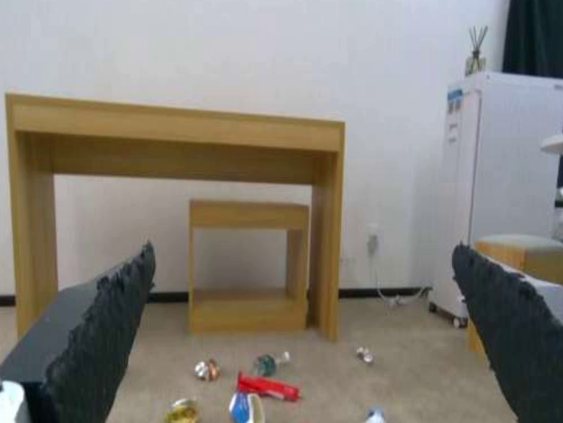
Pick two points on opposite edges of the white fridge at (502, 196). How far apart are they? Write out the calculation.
Actual size ≈ 54.6 cm
Endpoints: (446, 191), (552, 202)
Apparent size = √((552 - 446)² + (202 - 191)²) = 107 px
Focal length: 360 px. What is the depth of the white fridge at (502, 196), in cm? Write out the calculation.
Depth = focal length · actual size / apparent size = 360 · 54.6 / 107 = 183.7 cm
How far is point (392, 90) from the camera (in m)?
2.282
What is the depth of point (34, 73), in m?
1.865
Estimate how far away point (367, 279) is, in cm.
237.7
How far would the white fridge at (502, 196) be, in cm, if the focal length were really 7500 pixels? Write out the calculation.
Depth = focal length · actual size / apparent size = 7500 · 54.6 / 107 = 3827.1 cm
